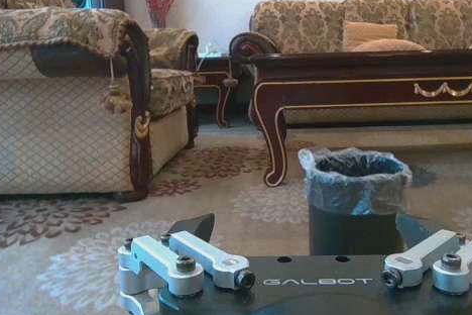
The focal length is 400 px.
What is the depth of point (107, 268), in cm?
99.1
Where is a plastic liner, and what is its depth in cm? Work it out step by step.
Pixel: (348, 181)
Edge pixels: (305, 183), (410, 180)
Size in the image = √((410 - 305)² + (183 - 180)²) = 105 px
Actual size ≈ 21.7 cm
Distance = focal length × actual size / size in the image = 400 × 21.7 / 105 = 82.7 cm
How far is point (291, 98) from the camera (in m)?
1.524
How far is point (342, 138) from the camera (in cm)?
245.4
